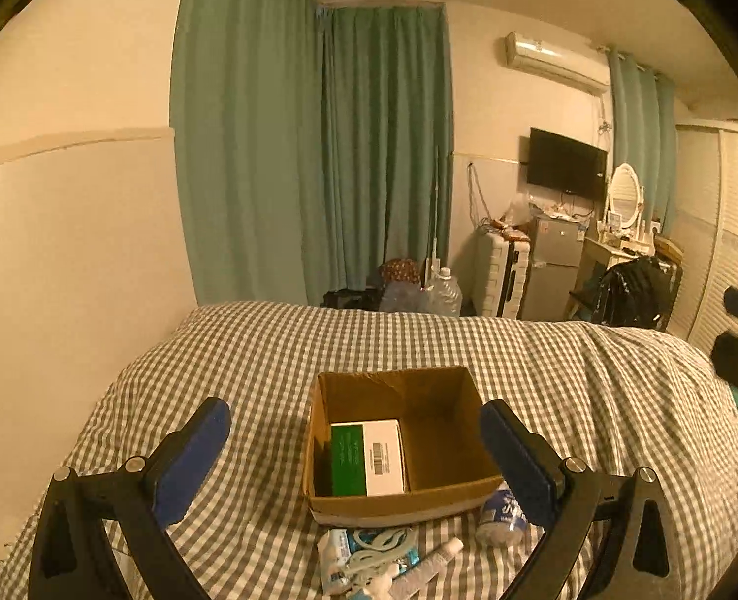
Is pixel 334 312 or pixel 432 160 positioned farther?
pixel 432 160

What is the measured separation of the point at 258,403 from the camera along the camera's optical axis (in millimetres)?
466

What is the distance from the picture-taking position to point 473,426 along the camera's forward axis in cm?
36.3

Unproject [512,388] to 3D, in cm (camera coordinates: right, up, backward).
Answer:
(26.6, -16.0, -49.6)

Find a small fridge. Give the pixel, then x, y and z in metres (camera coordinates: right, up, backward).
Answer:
(554, 268), at (1.234, 0.223, -1.741)

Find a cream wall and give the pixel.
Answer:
[71, 273]

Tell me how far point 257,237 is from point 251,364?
0.79 meters

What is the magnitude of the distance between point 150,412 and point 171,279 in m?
0.37

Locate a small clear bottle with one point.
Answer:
[502, 516]

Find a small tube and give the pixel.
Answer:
(426, 571)

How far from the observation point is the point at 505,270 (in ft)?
5.80

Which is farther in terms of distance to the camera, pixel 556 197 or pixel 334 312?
pixel 556 197

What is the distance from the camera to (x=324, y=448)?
369 millimetres

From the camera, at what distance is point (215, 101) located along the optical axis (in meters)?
0.75

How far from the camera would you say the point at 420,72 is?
5.647ft

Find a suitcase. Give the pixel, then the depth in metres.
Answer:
[502, 273], 1.777 metres

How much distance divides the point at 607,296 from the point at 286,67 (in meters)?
1.94

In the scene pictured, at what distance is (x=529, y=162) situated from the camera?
5.896ft

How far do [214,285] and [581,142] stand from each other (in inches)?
97.94

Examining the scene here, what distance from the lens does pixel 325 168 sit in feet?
6.70

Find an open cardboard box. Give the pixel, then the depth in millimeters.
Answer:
[445,497], 254 millimeters

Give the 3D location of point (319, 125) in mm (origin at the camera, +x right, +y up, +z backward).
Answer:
(-340, 1256, -1896)

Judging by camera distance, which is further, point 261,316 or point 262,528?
point 261,316
